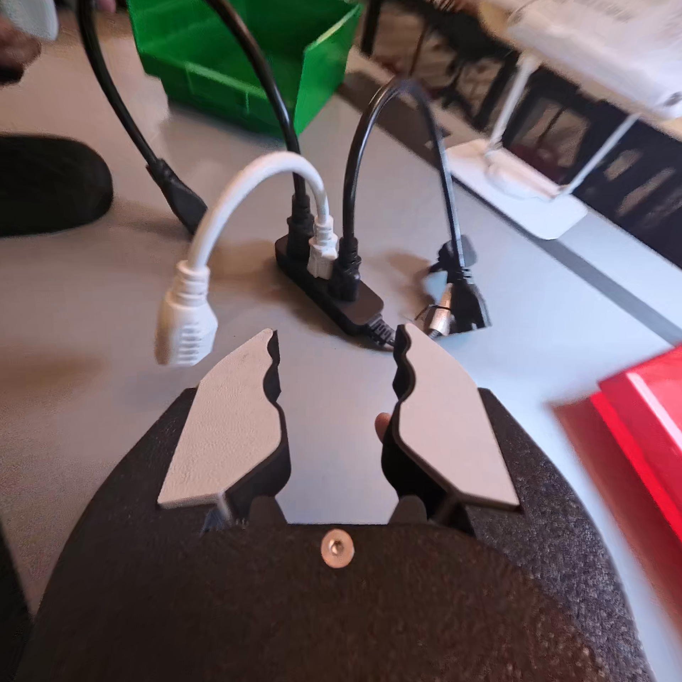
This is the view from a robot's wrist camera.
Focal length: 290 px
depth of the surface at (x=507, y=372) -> Around 28 centimeters
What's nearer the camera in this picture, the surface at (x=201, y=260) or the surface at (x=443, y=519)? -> The surface at (x=443, y=519)
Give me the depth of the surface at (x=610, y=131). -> Around 123 centimeters
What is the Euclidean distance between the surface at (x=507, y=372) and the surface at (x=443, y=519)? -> Around 25 centimeters
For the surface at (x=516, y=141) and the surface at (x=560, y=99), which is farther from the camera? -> The surface at (x=516, y=141)
